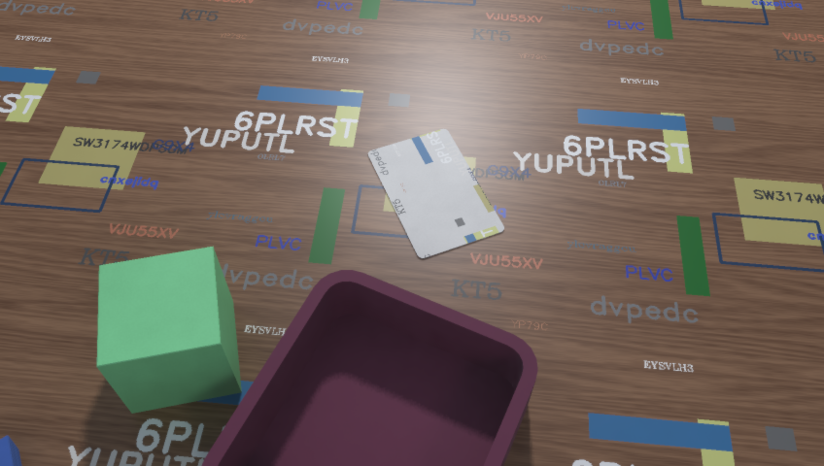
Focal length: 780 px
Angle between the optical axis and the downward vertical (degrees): 35°
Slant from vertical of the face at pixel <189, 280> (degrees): 90°
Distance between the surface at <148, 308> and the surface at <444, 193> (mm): 185 millimetres
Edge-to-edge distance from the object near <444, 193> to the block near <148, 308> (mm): 104 millimetres
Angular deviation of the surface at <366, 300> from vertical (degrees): 0°
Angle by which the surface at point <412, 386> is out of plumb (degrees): 90°
